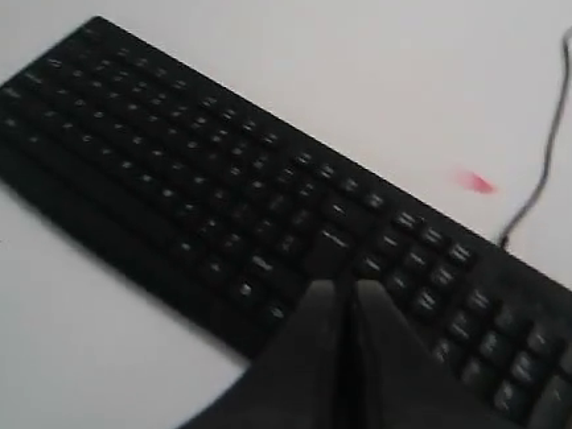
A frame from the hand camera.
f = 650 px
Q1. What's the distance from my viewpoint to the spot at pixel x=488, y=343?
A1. 34.9 centimetres

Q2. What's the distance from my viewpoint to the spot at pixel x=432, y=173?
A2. 44.4 centimetres

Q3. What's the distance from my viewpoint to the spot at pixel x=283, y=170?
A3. 42.4 centimetres

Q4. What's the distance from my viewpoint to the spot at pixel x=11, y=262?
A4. 42.3 centimetres

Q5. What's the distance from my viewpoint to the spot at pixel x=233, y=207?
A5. 41.2 centimetres

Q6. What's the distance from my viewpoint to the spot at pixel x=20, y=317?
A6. 40.2 centimetres

